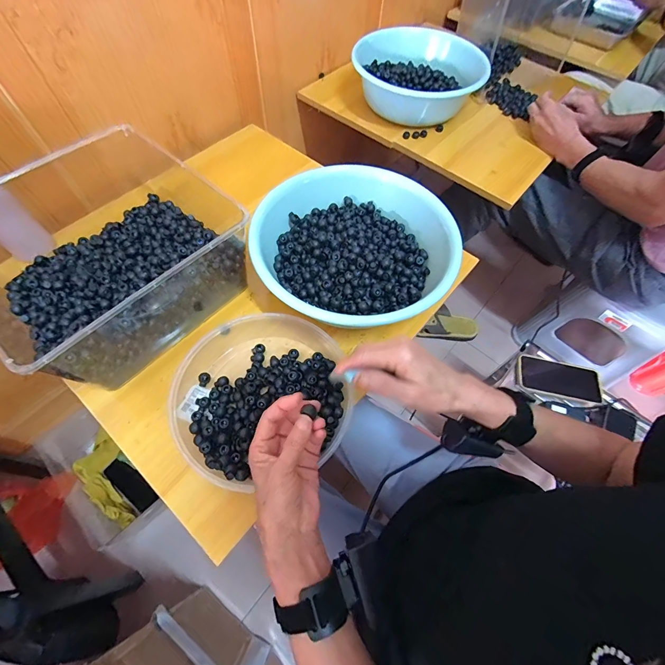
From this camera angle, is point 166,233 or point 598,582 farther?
point 166,233

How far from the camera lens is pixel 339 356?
0.454 meters

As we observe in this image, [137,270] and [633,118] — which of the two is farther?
[633,118]

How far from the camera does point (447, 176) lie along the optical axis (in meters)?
0.716

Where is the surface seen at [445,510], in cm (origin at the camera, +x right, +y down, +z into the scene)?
(12.6, 19.7, 36.7)

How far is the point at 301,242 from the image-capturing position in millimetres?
538

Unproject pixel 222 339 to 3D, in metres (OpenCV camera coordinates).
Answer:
(-0.164, 0.010, 0.495)

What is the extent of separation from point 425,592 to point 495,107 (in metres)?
0.985

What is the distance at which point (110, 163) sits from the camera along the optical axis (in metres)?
0.607

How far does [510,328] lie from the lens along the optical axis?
1.090 metres

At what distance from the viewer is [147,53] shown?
55.1 centimetres

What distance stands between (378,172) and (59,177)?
53.8cm

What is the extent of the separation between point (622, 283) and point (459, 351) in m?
0.433

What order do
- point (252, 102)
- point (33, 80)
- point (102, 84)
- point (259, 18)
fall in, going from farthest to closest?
1. point (252, 102)
2. point (259, 18)
3. point (102, 84)
4. point (33, 80)

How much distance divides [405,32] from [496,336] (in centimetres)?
86.3

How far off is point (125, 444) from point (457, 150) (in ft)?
2.904

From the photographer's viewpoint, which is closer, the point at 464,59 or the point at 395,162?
the point at 464,59

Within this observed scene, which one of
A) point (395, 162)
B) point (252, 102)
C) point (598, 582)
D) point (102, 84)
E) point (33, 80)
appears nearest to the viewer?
point (598, 582)

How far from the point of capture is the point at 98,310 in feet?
1.426

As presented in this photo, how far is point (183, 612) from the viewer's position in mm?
698

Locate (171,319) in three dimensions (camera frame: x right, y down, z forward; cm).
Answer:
(-21.8, -1.8, 44.8)

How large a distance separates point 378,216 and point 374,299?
0.189 m

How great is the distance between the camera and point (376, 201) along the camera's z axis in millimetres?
578
